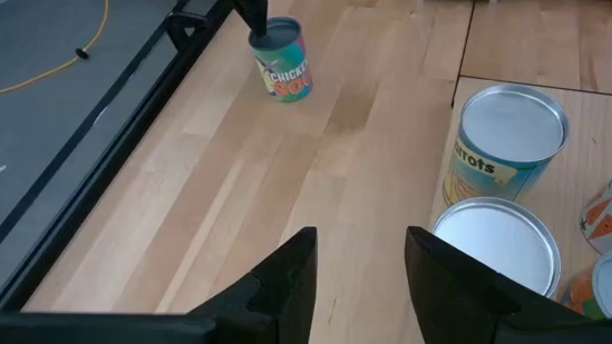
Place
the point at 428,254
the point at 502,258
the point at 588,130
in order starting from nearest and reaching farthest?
the point at 428,254, the point at 502,258, the point at 588,130

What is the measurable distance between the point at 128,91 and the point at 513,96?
2.247m

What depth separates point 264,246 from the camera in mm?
379

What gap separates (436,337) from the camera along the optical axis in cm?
8.0

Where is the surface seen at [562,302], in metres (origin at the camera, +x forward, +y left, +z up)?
(0.253, -0.190, -0.097)

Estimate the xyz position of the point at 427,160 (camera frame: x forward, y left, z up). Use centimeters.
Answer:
(39.8, -13.7, 1.2)

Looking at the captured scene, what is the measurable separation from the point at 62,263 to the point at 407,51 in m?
0.503

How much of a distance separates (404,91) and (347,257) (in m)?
0.233

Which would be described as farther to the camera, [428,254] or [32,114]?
[32,114]

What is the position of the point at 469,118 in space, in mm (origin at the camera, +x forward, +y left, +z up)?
(246, -115, 37)

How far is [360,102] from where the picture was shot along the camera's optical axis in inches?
18.28

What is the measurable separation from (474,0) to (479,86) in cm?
23.8

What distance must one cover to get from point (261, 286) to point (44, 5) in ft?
12.039

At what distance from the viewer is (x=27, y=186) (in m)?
1.835

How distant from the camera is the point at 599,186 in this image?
0.297 meters

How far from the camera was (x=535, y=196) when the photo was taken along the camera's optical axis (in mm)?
304

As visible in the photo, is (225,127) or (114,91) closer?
(225,127)

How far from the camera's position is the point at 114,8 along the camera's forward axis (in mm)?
2661

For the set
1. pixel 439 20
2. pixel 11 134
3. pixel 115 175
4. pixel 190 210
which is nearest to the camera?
pixel 190 210

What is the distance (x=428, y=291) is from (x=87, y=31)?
305.1cm

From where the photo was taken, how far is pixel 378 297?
0.328m

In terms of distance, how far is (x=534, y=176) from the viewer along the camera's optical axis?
0.769 ft

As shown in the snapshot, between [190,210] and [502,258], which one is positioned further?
[190,210]
